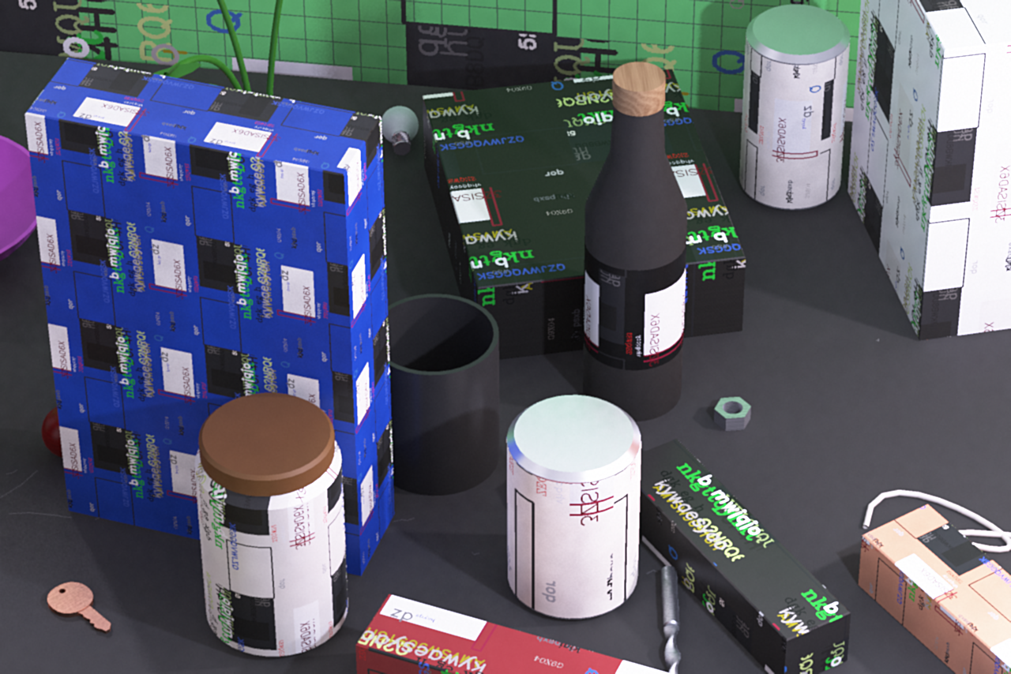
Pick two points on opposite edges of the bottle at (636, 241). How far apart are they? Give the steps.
Physical size ≈ 5.9 cm
Opposite edges: (584, 240), (685, 242)
Apparent size = √((685 − 584)² + (242 − 240)²) = 101 px
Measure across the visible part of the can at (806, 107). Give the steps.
Physical size ≈ 6.5 cm
Opposite edges: (743, 104), (844, 110)
Apparent size = √((844 − 743)² + (110 − 104)²) = 101 px
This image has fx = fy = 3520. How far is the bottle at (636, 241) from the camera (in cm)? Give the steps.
Depth = focal length × physical size / apparent size = 3520 × 5.9 / 101 = 205.6 cm
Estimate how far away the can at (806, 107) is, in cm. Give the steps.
Depth = focal length × physical size / apparent size = 3520 × 6.5 / 101 = 226.5 cm
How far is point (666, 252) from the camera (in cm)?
204.5
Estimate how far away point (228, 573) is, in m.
1.923
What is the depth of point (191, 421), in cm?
198.0
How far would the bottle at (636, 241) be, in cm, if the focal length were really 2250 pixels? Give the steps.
Depth = focal length × physical size / apparent size = 2250 × 5.9 / 101 = 131.4 cm
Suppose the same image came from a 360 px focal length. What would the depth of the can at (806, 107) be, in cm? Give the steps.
Depth = focal length × physical size / apparent size = 360 × 6.5 / 101 = 23.2 cm
